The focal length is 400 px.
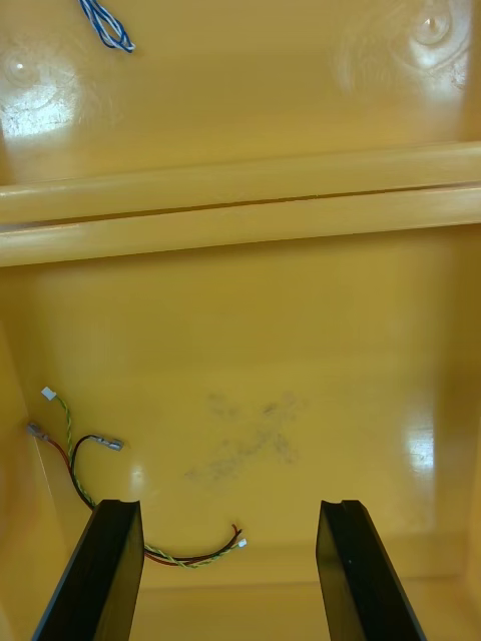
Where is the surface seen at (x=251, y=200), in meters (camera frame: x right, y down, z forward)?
(0.008, -0.048, 0.157)

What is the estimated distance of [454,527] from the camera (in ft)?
0.936

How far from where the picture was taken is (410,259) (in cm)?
22.8

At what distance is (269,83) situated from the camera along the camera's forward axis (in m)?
0.201

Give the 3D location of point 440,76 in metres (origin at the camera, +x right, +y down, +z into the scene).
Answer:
(0.107, -0.125, 0.200)

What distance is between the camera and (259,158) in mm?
213

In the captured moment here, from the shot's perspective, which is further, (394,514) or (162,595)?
(162,595)

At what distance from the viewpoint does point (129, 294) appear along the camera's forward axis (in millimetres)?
237

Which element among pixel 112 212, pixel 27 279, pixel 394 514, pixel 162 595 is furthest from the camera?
pixel 162 595

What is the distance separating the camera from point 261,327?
0.792 feet

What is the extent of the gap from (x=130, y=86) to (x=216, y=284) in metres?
0.114

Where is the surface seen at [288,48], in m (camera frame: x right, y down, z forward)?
(0.028, -0.137, 0.197)

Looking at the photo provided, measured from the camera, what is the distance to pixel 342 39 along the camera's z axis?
195 mm

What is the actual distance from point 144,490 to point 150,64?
0.265m

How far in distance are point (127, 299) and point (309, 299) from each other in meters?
0.109

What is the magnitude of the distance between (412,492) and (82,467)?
0.763ft

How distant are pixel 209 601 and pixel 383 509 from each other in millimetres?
150

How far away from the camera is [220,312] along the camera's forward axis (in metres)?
0.239

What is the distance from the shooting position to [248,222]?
0.526ft

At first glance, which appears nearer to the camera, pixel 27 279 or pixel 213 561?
pixel 27 279

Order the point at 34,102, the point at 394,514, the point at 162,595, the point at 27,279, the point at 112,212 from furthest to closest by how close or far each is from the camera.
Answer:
the point at 162,595, the point at 394,514, the point at 27,279, the point at 34,102, the point at 112,212

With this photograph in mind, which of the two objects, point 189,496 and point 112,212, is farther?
point 189,496

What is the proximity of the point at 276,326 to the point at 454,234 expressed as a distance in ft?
0.374
